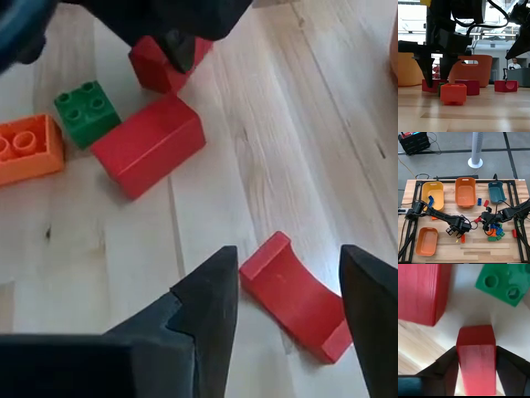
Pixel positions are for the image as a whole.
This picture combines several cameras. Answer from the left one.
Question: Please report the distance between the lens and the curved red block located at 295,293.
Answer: I'd estimate 187 millimeters.

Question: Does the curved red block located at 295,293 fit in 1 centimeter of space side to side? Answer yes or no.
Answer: No.

